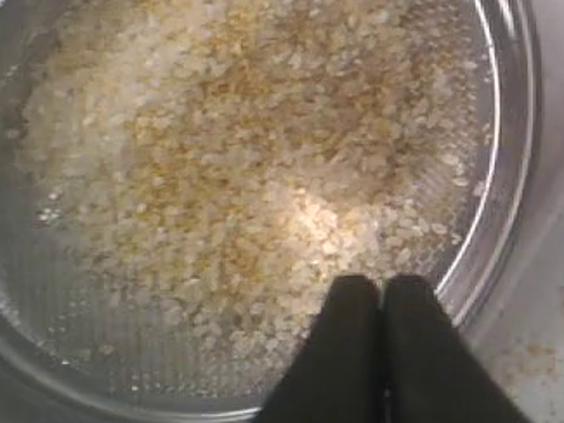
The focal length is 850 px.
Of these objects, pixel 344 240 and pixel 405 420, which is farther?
pixel 344 240

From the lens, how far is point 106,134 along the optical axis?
0.283 m

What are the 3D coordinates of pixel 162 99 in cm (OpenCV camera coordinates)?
(-3.8, -3.6, 27.9)

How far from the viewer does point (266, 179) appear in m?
0.274

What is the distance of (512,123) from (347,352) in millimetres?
182

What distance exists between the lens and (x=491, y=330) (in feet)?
0.936

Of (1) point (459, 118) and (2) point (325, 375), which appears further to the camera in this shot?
(1) point (459, 118)

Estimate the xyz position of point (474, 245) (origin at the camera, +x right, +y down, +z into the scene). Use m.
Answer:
(0.062, 0.011, 0.271)

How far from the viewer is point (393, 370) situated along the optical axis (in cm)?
10.1

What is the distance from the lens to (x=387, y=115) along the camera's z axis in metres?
0.272

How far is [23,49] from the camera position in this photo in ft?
0.954

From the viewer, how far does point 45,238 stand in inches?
11.23

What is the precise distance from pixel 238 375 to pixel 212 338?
0.046ft

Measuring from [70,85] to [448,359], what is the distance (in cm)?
21.4

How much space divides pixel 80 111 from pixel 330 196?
0.282 ft

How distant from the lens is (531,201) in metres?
0.283

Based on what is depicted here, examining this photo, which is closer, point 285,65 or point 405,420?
point 405,420

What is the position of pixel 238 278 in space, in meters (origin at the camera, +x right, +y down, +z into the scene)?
(-0.013, 0.021, 0.274)

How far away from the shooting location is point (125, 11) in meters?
0.283

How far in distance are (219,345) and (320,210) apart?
0.052 metres

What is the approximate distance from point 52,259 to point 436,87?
0.135 meters
